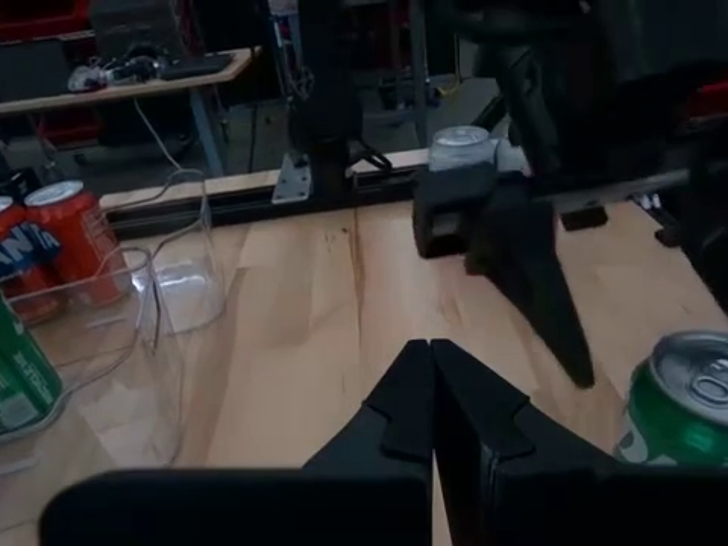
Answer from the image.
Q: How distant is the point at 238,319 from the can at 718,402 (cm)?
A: The distance is about 40.5cm.
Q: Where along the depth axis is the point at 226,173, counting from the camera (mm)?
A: About 2896mm.
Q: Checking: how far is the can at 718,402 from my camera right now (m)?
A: 0.186m.
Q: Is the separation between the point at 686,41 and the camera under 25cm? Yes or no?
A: Yes.
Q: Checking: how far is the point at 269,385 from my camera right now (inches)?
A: It's 16.0in away.
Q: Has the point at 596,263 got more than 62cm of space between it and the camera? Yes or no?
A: No.
